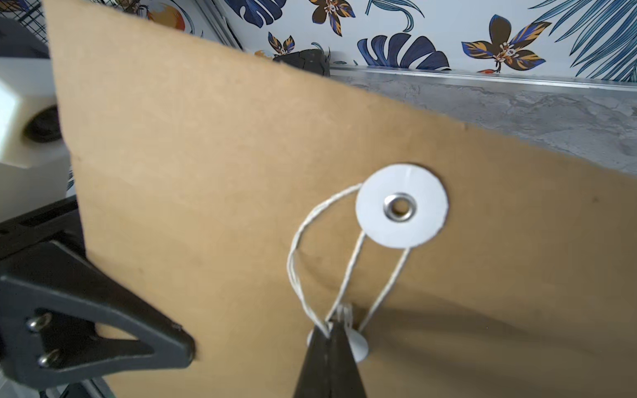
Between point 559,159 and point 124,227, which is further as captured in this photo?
point 124,227

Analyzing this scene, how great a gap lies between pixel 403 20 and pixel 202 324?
0.591 metres

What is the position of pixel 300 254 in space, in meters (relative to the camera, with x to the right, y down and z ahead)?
(-0.006, 0.016, 0.092)

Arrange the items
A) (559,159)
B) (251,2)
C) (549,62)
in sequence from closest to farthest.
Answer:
(559,159) < (549,62) < (251,2)

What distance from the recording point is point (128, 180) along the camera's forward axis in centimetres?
9.7

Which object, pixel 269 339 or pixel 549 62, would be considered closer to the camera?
pixel 269 339

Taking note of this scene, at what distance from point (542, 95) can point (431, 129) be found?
0.543 meters

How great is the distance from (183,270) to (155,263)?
0.013 m

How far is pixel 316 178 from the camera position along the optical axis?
0.078m

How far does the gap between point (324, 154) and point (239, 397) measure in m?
0.134

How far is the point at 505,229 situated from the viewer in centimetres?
7.1

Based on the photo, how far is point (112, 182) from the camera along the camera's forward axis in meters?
0.099

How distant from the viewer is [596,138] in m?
0.385

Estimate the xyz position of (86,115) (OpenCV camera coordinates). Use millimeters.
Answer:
(-72, -25, 89)

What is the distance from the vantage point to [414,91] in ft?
1.798

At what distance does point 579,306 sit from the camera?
0.252 ft

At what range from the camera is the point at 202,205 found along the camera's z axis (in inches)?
3.65
